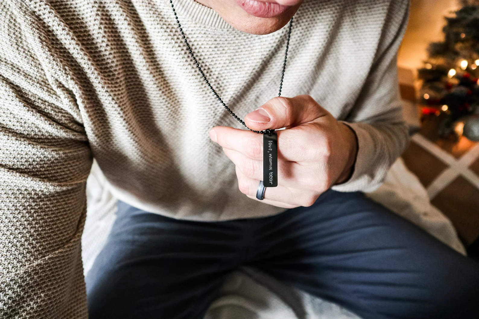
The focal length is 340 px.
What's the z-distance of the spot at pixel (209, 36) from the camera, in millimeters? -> 326 mm
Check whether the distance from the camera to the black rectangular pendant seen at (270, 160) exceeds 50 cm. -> No
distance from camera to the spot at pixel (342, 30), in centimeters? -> 39.3 cm
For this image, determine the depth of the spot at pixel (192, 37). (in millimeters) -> 323 mm
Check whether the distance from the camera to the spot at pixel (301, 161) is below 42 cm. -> Yes
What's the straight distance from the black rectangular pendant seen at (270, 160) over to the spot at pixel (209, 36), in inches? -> 5.4 in
